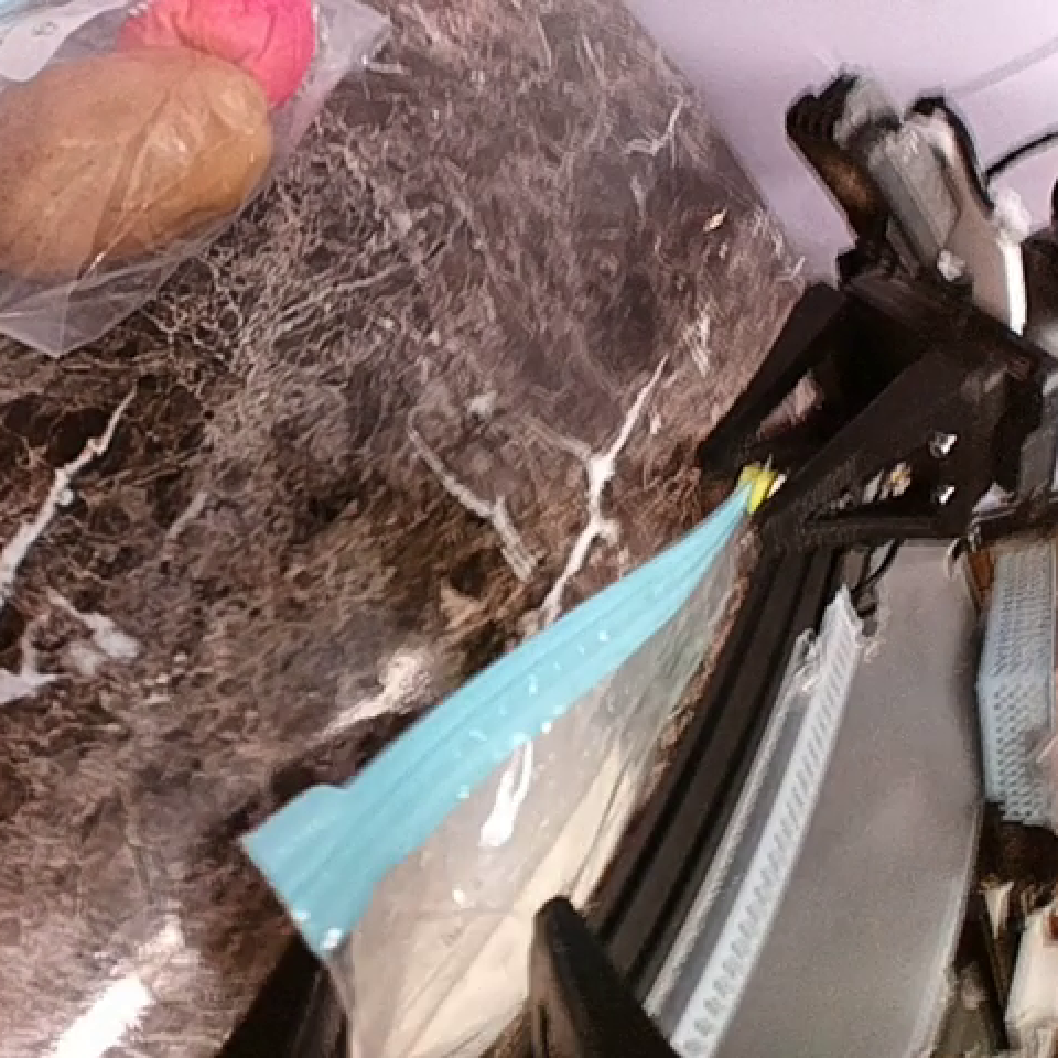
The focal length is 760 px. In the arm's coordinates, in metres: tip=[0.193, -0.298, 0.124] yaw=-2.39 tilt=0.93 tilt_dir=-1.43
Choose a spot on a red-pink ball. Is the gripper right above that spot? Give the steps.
Red-pink ball: at (258, 34)
Going straight down, the gripper lands at: (175, 847)
Offset right in the image ~ -0.021 m, ignoring height (the point only appears right of the landing spot because of the viewpoint)
Offset up in the image ~ 0.219 m
Image right, in the arm's axes = (cos(yaw), sin(yaw)) = (cos(-2.39), sin(-2.39)) = (-0.731, -0.683)
Image up, in the arm's axes = (-sin(yaw), cos(yaw)) = (0.683, -0.731)
Move = offset right * image right + offset up * image up = -0.021 * (-0.731, -0.683) + 0.219 * (0.683, -0.731) = (0.165, -0.146) m
New position = tip + move = (0.193, -0.298) + (0.165, -0.146) = (0.358, -0.444) m
Length of the move = sqrt(0.165**2 + (-0.146)**2) = 0.220 m
Lined up (within 0.02 m)? 0.220 >= 0.02, so no
